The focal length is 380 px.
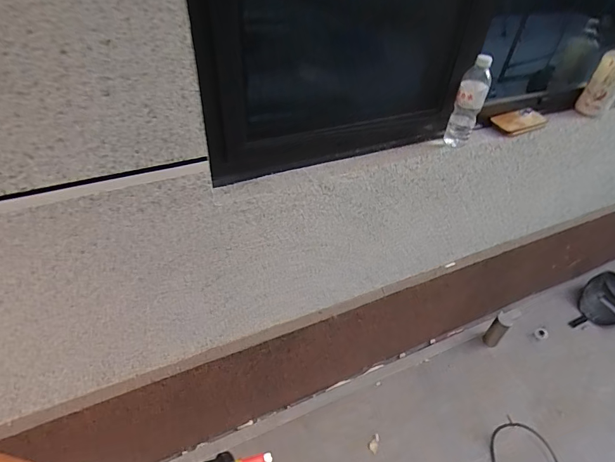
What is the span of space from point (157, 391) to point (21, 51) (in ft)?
2.797

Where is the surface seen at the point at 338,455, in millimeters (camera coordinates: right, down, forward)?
(108, 792, 1356)

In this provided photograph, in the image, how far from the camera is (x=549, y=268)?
1.763m

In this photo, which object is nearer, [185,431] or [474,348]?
[185,431]

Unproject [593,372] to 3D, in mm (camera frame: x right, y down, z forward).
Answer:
(1187, 589, 1599)

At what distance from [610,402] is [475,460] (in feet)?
2.076

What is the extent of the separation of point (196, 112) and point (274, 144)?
23.3 cm

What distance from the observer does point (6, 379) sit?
828 mm

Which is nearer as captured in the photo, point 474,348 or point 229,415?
point 229,415

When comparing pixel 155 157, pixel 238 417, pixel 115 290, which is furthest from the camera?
pixel 238 417

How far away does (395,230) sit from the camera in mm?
1102

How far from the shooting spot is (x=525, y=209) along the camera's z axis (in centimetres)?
135.8

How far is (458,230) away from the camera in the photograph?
4.085 ft

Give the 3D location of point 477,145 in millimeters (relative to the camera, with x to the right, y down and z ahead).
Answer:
(452, -226, 1021)

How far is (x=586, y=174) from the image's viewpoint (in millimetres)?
1378

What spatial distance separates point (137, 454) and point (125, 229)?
0.843 metres

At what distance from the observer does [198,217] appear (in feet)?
2.550

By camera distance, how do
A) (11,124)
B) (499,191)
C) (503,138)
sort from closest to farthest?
(11,124) → (503,138) → (499,191)

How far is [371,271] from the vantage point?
1.186 meters

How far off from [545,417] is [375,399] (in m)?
0.645

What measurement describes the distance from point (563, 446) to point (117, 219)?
5.373 ft

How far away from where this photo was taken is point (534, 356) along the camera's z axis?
165.1 cm

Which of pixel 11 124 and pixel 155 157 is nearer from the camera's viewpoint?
pixel 11 124
